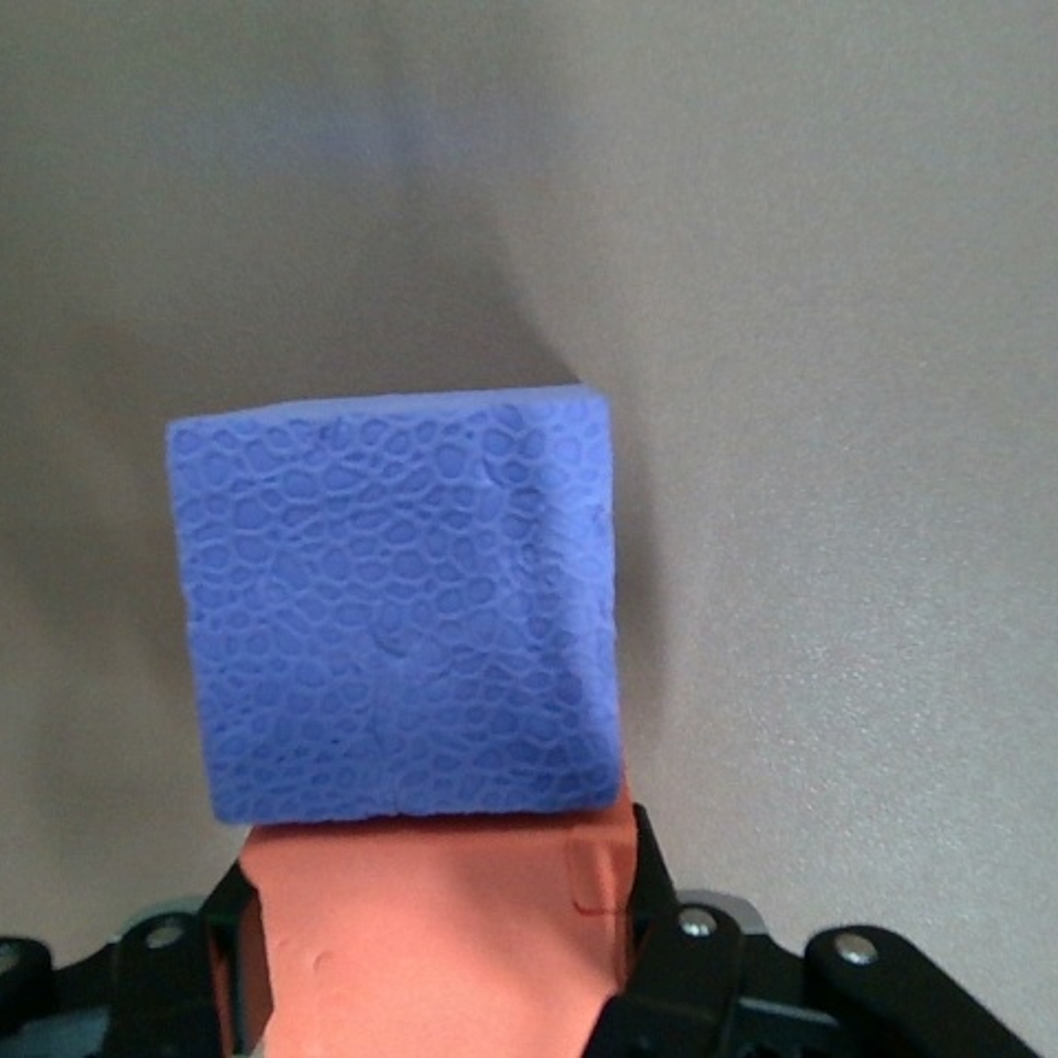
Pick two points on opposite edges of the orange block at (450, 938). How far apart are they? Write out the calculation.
True span ≈ 5.3 cm
Opposite edges: (270, 959), (624, 918)
Span in pixels = √((624 − 270)² + (959 − 918)²) = 356 px
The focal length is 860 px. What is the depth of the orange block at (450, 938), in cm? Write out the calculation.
Distance = focal length × true span ÷ span in pixels = 860 × 5.3 ÷ 356 = 12.8 cm
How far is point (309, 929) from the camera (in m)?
0.125
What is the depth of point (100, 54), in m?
0.168
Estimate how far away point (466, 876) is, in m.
0.123
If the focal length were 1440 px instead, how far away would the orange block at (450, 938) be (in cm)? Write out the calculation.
Distance = focal length × true span ÷ span in pixels = 1440 × 5.3 ÷ 356 = 21.4 cm
